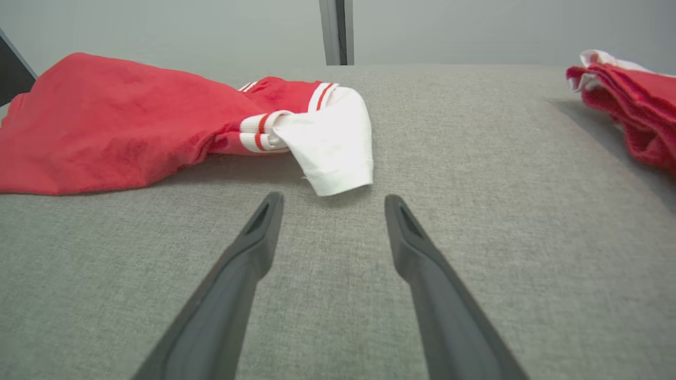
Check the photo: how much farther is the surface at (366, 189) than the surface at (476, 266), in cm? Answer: approx. 4.0 centimeters
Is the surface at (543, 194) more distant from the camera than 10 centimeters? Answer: yes
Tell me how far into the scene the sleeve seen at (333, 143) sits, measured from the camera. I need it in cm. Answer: approx. 15.4 centimeters
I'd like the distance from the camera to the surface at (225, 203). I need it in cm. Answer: approx. 16.9 centimeters
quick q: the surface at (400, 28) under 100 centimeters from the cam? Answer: yes
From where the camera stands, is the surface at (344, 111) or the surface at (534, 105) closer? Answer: the surface at (344, 111)
